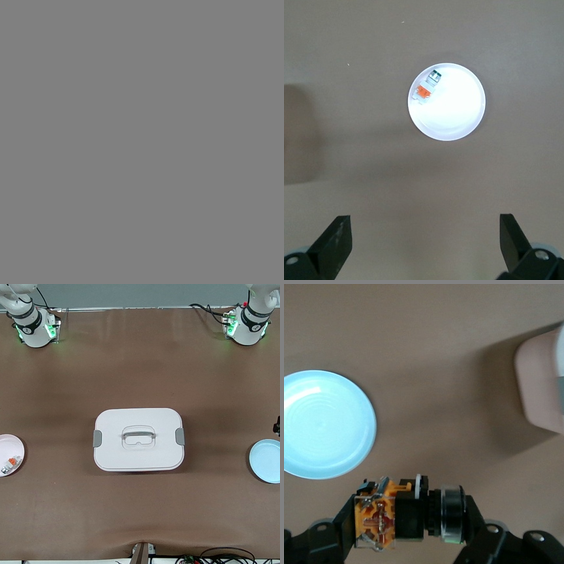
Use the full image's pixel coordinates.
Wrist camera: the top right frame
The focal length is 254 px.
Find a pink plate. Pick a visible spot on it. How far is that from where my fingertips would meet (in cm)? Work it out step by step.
Where the fingertips would meet: at (425, 219), depth ≈ 16.4 cm
Pink plate: at (457, 111), depth ≈ 61.6 cm
Forward = object depth - fingertip depth = 61.6 - 16.4 = 45.2 cm
Right of the fingertips ≈ 4.8 cm
Down from the fingertips ≈ -10.0 cm
Total distance = √(forward² + right² + down²) = √(45.2² + 4.8² + (-10.0)²) = 46.5 cm
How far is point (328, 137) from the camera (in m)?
0.644
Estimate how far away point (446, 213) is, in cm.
65.8
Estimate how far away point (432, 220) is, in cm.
66.3
